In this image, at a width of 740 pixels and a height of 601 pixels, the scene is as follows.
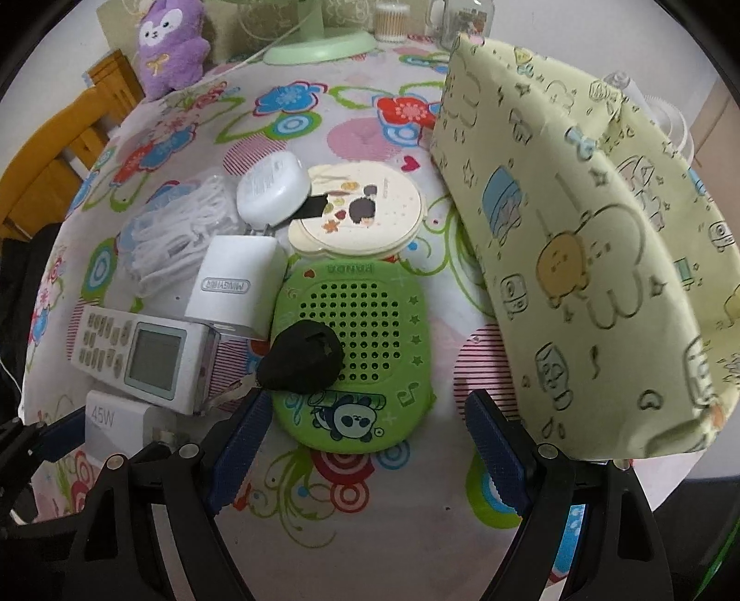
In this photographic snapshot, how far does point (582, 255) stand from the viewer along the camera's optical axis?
0.205 ft

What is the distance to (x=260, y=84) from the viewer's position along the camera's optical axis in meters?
0.240

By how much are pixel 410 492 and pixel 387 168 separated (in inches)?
7.09

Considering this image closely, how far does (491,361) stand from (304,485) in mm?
107

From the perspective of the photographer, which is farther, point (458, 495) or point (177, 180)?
point (177, 180)

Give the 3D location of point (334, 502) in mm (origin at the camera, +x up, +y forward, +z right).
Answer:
(-84, 108, -15)

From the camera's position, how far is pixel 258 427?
97 millimetres

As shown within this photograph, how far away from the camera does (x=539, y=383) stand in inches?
3.65

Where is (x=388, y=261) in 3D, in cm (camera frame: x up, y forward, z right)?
(2.9, 14.9, 1.1)

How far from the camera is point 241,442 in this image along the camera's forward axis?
3.23 inches

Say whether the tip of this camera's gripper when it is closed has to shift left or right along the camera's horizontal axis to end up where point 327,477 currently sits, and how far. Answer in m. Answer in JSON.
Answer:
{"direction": "left", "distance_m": 0.019}

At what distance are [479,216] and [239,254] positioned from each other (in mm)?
116

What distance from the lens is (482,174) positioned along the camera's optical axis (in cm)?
11.0

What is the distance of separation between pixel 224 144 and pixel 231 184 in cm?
8.6

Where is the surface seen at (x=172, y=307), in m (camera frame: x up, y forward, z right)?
(0.006, 0.141, -0.116)

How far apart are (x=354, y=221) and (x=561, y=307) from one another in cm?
11.1

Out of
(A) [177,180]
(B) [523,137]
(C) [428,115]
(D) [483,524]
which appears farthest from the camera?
(C) [428,115]

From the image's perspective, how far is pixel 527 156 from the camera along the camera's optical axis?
7.5cm

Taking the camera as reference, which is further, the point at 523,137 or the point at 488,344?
the point at 488,344

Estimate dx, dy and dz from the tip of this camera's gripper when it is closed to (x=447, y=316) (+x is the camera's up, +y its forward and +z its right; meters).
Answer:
(0.036, 0.009, 0.039)

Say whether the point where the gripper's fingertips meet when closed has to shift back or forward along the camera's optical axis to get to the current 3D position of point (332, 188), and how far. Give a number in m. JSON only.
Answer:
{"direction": "forward", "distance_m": 0.028}

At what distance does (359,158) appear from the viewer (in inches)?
7.03

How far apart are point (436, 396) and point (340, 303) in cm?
6.2

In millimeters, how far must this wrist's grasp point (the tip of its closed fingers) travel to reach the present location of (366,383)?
13

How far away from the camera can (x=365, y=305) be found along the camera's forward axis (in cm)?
13.4

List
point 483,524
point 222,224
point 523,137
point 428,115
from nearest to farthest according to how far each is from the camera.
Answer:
point 523,137
point 483,524
point 222,224
point 428,115

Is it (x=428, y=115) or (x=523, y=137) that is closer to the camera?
(x=523, y=137)
